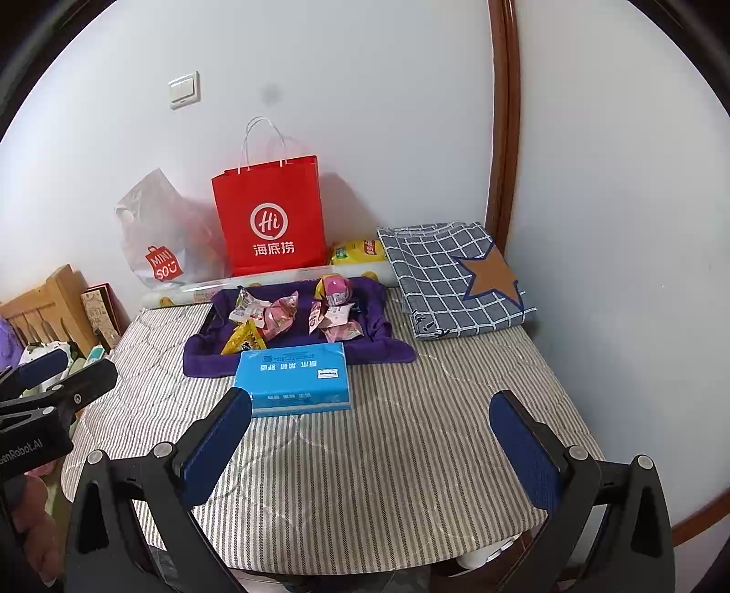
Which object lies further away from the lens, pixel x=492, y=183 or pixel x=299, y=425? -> Pixel x=492, y=183.
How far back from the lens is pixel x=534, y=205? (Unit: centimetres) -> 55.3 centimetres.
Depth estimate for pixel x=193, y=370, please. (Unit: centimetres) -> 39.8 centimetres.
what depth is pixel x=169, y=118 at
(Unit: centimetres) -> 43.6 centimetres.
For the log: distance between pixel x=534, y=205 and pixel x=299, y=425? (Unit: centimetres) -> 66.5 centimetres.
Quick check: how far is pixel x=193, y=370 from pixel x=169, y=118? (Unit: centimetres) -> 61.6 centimetres.
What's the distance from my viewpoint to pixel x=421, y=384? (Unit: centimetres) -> 40.7 centimetres.
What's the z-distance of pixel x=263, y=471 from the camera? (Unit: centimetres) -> 28.9 centimetres.
